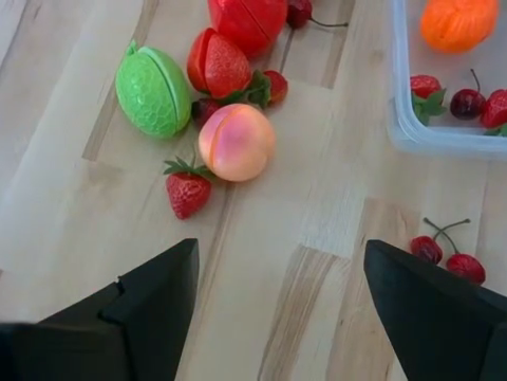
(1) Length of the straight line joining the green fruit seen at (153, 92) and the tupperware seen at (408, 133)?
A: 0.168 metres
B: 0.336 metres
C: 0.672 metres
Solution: A: 0.168 metres
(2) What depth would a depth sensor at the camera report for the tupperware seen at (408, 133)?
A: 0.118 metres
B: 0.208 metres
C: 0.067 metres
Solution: B: 0.208 metres
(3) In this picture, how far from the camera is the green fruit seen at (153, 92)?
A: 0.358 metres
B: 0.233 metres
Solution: B: 0.233 metres
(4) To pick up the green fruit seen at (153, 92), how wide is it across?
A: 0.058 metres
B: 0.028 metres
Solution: A: 0.058 metres
